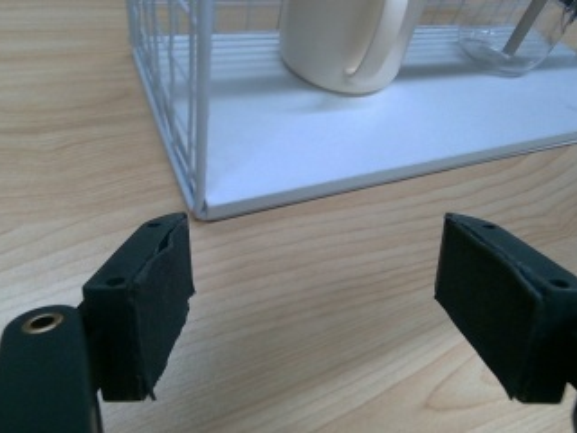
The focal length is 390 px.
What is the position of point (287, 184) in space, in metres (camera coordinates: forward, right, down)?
(0.194, -0.001, -0.016)

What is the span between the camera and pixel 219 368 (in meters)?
0.149

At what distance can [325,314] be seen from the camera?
0.567 ft

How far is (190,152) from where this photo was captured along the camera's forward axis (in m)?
0.176

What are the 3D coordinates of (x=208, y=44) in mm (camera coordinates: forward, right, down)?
(123, -26, -55)

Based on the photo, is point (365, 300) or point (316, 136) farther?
point (316, 136)

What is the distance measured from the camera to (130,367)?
0.069 m

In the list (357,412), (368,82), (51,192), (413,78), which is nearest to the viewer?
(357,412)

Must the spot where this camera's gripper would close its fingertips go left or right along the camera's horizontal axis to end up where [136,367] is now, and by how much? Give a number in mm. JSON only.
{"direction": "left", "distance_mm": 34}

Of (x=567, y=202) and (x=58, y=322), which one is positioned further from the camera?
(x=567, y=202)

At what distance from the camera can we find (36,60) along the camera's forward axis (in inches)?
9.39

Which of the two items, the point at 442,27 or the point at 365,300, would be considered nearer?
the point at 365,300

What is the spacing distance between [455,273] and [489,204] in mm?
171

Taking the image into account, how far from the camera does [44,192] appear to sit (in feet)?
0.590

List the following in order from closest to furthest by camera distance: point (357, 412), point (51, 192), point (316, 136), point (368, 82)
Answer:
1. point (357, 412)
2. point (51, 192)
3. point (316, 136)
4. point (368, 82)

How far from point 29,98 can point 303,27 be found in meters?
0.163

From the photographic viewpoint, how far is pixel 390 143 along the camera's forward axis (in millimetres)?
231

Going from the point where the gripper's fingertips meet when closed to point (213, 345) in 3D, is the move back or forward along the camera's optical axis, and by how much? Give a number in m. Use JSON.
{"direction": "forward", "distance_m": 0.041}

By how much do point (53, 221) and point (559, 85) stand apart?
0.378 meters

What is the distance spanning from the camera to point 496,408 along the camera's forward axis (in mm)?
163

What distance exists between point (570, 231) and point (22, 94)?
333 mm

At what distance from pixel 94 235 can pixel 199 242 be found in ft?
0.152

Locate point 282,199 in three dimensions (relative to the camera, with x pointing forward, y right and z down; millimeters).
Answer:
(198, -3, -9)

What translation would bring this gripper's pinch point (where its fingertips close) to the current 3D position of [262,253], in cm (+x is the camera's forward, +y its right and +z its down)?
(7.2, -1.9, 1.1)

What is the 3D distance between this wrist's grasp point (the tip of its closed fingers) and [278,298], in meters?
0.067

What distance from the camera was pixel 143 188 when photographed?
19.3cm

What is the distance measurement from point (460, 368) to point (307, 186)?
107 mm
